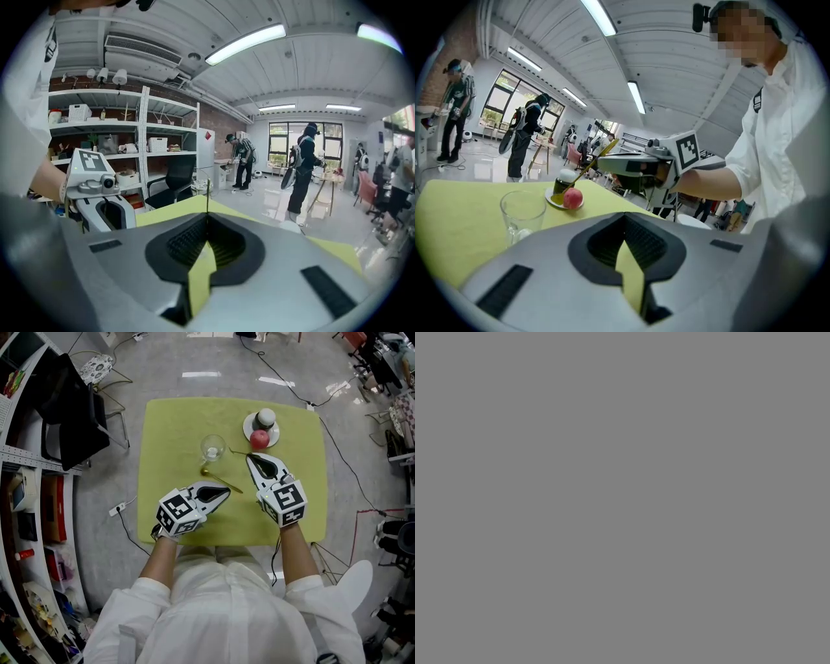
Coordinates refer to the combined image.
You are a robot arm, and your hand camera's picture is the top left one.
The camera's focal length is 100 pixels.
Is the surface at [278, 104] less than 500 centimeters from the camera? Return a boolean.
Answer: true
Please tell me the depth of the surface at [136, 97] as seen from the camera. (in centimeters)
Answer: 102.4
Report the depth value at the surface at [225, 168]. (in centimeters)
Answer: 259.0
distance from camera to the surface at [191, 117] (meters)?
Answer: 2.347
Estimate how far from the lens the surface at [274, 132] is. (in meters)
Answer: 3.898
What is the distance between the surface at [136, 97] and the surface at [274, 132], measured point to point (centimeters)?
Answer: 505.4
